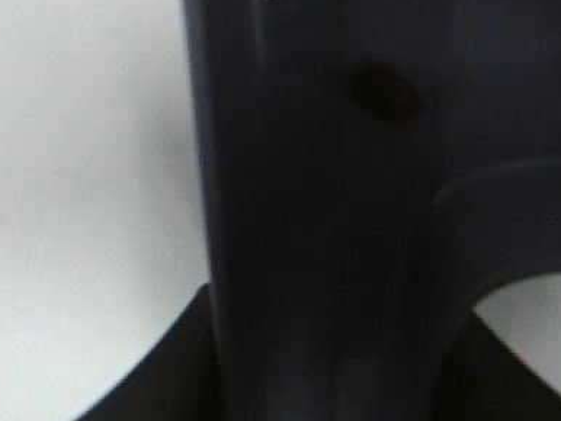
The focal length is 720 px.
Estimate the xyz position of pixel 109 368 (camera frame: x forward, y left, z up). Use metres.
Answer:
(0.158, 0.036, -0.033)

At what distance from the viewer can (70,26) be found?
12.1 cm

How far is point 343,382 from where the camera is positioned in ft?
0.477

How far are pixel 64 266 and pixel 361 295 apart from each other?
5.8cm

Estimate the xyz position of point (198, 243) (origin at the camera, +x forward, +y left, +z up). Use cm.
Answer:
(14.2, 1.6, -0.6)

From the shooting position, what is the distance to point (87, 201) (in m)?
0.138

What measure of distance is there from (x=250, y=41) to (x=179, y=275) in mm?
52

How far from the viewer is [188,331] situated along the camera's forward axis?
10.1 centimetres

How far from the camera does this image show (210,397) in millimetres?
96

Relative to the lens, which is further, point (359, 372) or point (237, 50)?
point (359, 372)

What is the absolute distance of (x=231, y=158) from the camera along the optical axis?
12.5cm

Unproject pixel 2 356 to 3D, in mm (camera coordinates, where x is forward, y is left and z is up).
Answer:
(157, 57, -30)

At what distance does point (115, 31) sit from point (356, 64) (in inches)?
1.62

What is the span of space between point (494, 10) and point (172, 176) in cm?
6.4

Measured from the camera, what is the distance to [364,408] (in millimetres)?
147

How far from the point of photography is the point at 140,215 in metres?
0.139

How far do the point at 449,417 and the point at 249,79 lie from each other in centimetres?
6.0

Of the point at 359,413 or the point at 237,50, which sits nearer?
the point at 237,50

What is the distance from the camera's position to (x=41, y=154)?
13.3 cm

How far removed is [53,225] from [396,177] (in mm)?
66
